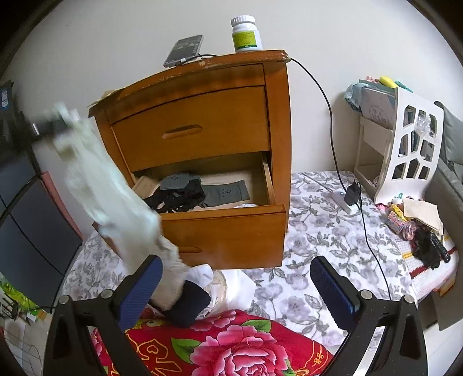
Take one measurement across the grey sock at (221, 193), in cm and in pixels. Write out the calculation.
Actual size ≈ 10.7 cm
Edges: (205, 196), (247, 190)
Size in the image = √((247 - 205)² + (196 - 190)²) = 42 px
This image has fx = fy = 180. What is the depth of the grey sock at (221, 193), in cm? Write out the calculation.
Distance = focal length × actual size / size in the image = 180 × 10.7 / 42 = 45.9 cm
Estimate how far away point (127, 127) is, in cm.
35.1
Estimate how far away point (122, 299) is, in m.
0.063
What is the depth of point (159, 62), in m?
0.521
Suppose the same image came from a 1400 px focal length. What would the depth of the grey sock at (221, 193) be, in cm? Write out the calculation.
Distance = focal length × actual size / size in the image = 1400 × 10.7 / 42 = 356.7 cm
